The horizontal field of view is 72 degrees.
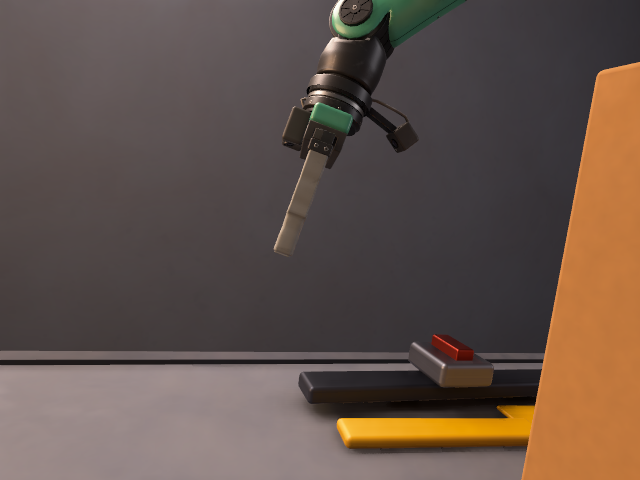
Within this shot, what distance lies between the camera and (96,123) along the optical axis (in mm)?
1458

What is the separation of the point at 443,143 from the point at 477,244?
0.486 metres

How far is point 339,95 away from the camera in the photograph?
435mm

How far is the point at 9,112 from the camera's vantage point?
4.525ft

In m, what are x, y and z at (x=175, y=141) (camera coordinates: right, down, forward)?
(-0.505, -0.344, 1.541)

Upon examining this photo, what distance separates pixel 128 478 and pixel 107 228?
1411 millimetres

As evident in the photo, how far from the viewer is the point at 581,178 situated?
0.402 ft

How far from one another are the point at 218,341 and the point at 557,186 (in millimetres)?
1694

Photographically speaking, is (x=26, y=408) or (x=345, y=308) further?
(x=345, y=308)

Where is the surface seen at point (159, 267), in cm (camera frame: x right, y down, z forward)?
(-57.6, 9.9, 158.2)

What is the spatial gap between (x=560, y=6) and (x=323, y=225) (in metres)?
1.452

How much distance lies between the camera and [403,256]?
6.185 ft

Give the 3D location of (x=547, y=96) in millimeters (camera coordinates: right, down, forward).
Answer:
(1033, -651, 2001)

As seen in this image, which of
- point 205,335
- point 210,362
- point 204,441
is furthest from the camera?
point 205,335

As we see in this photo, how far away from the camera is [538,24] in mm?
1934

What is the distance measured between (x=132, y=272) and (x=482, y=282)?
1492 millimetres

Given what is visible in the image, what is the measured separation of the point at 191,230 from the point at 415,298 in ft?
3.246

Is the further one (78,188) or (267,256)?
(267,256)

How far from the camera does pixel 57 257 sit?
1.477m

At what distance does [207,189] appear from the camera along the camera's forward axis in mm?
1596

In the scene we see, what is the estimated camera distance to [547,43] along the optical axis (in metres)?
1.962

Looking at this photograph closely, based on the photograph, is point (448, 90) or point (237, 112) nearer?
point (237, 112)

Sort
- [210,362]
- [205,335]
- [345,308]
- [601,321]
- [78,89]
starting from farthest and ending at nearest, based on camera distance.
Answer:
1. [345,308]
2. [205,335]
3. [78,89]
4. [210,362]
5. [601,321]
